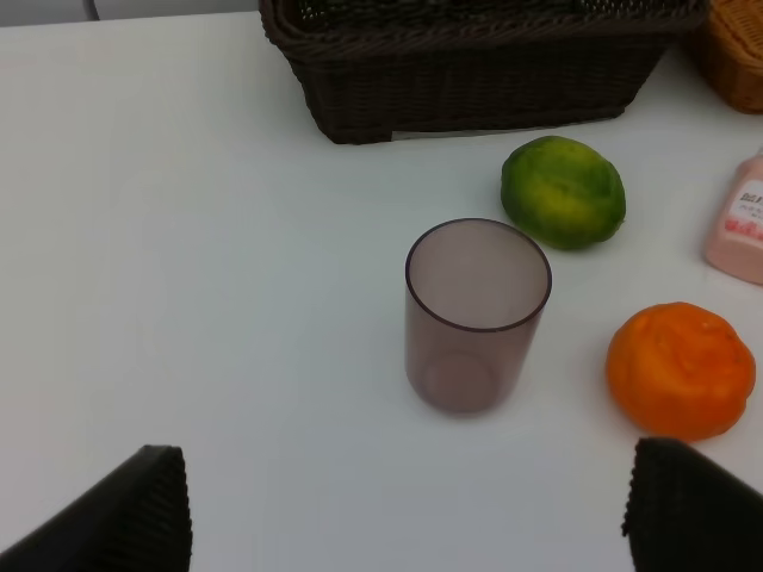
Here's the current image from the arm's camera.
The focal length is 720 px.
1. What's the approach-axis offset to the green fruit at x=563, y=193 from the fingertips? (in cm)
31.8 centimetres
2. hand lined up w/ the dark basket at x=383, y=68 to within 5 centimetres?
Yes
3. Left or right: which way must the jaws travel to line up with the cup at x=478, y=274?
Right
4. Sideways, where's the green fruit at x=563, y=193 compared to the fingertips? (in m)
0.103 metres to the right
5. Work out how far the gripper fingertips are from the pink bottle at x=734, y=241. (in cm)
37.7 centimetres
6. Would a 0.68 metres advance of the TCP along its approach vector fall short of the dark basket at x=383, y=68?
No
